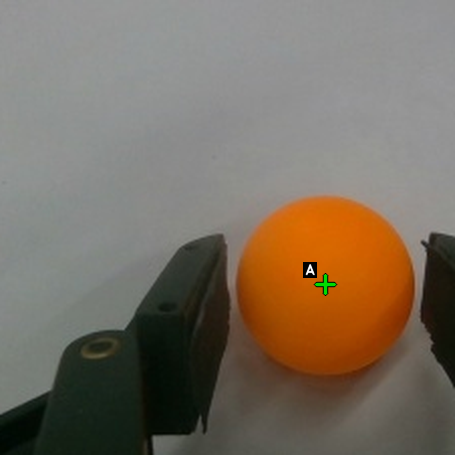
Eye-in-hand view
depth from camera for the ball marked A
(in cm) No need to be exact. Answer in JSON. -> {"answer_cm": 7}
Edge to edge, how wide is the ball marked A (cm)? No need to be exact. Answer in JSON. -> {"answer_cm": 3}
